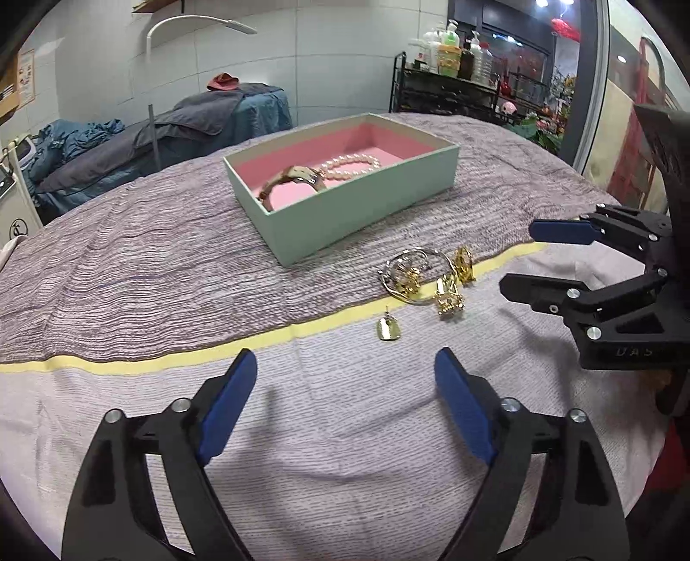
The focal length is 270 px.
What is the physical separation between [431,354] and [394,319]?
3.1 centimetres

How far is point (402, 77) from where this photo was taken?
663 mm

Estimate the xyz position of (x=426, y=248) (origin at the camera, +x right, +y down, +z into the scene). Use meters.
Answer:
(0.063, -0.023, 0.196)

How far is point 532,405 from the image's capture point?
10.1 centimetres

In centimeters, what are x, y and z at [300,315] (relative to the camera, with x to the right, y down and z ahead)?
(-2.7, 2.3, 16.4)

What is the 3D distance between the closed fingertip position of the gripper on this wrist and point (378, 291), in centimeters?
5.4

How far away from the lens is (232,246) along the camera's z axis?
0.703 feet

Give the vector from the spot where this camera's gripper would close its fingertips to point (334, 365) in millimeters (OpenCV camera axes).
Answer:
(-5, 12, 7)

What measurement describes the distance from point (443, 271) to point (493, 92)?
897 millimetres

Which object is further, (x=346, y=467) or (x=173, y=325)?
(x=173, y=325)

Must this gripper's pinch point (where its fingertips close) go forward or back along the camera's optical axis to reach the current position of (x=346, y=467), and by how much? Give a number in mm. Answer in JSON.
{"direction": "back", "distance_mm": 36}

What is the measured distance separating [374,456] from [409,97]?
951mm

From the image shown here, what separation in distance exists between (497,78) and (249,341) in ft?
3.376

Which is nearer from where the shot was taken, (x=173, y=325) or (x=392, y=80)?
(x=173, y=325)

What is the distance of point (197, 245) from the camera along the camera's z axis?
21.8 cm

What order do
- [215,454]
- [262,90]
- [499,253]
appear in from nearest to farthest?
[215,454], [499,253], [262,90]

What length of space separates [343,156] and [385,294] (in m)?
0.223

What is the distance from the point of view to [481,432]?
6.2cm

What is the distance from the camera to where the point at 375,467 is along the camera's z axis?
9.4 cm

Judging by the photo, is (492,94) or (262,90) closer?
(492,94)

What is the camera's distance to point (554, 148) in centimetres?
154.6

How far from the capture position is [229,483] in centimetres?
8.6

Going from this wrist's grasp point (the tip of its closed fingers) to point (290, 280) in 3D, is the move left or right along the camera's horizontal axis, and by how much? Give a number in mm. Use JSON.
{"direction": "left", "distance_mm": 37}

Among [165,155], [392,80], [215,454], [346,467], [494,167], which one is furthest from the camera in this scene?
[392,80]

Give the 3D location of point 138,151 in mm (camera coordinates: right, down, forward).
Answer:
(-715, -440, 633)

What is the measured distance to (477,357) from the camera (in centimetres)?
13.0

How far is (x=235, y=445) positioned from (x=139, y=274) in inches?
7.13
